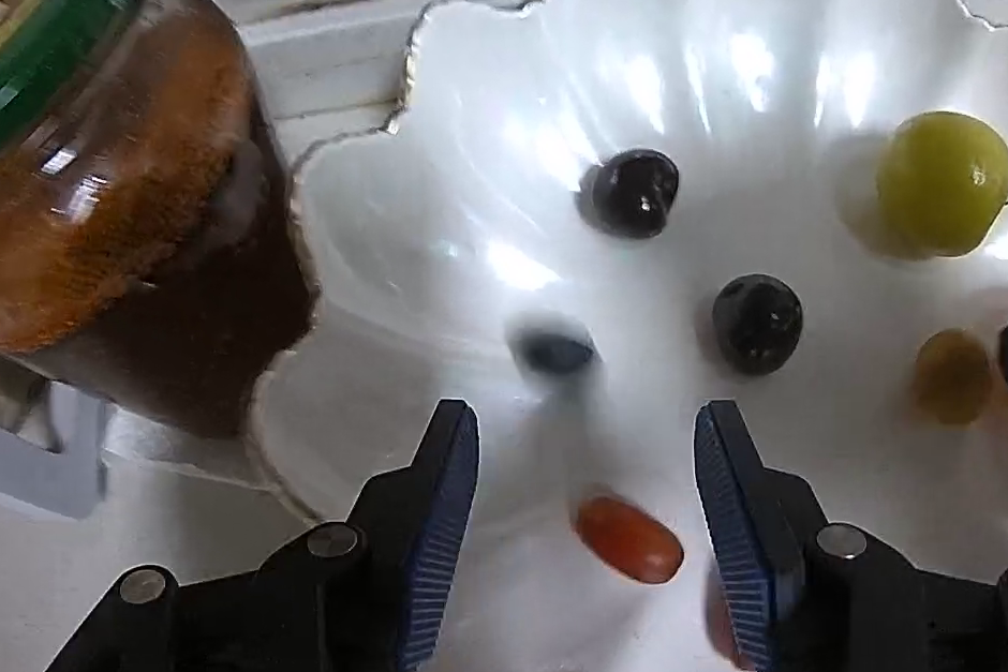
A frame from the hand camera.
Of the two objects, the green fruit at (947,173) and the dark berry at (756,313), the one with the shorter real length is the dark berry.
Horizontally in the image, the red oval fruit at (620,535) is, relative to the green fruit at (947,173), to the left.
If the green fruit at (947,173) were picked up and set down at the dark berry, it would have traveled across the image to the left.
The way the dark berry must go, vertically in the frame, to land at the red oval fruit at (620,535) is down.
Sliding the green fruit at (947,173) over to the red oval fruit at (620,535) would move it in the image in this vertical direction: down.
